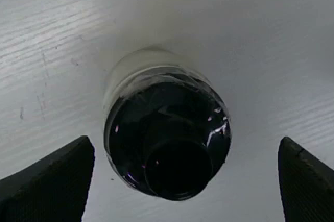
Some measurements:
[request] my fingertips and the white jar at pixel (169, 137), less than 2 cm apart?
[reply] Yes.
